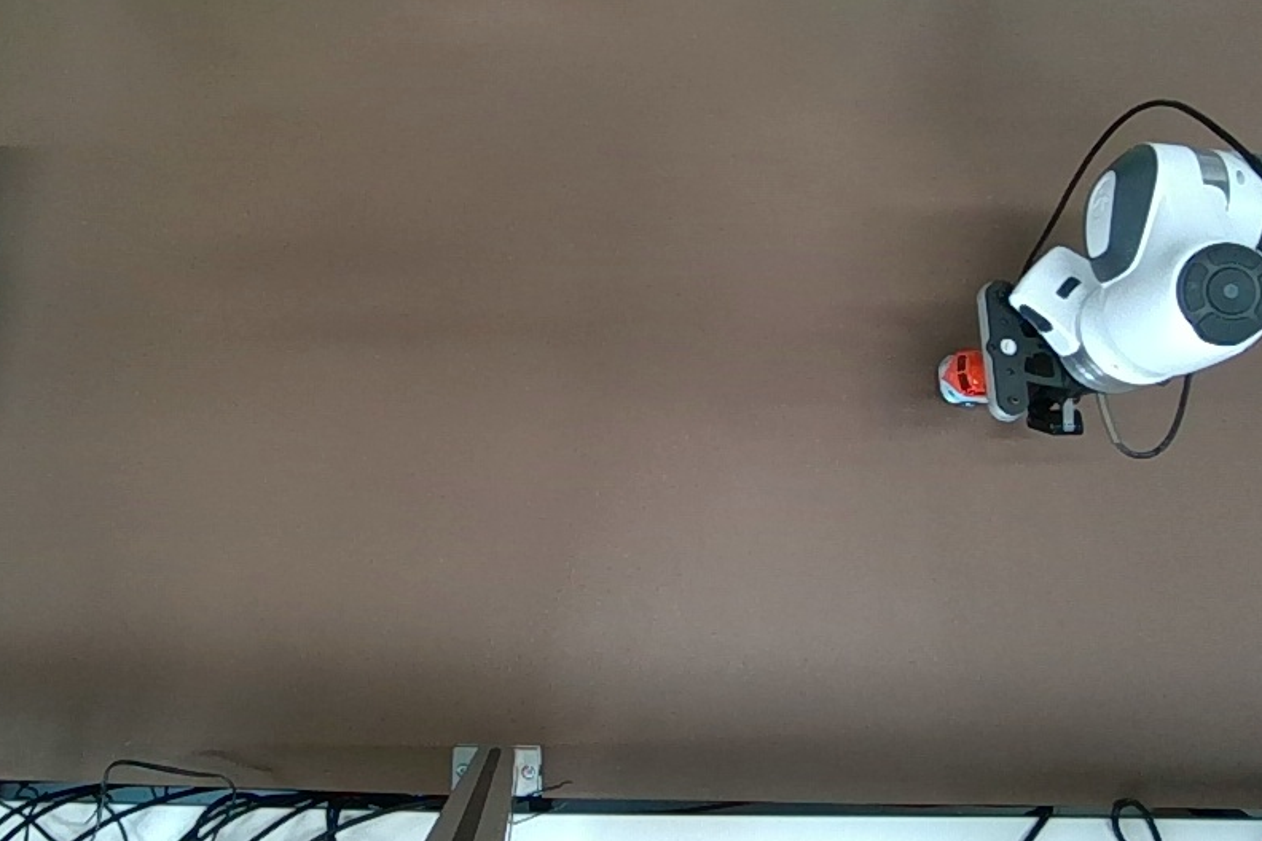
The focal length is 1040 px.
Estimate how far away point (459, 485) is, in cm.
104.3
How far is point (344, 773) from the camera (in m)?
0.957
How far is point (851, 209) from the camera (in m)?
1.140
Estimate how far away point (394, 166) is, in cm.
115.8
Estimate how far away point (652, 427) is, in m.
1.064
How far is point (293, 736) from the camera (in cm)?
97.0
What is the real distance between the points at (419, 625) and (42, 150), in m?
0.671
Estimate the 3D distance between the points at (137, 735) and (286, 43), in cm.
74.8
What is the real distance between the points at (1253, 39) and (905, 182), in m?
0.464
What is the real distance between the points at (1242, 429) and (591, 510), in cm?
67.5
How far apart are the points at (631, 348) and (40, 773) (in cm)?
69.3
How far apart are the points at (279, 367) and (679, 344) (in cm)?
41.9
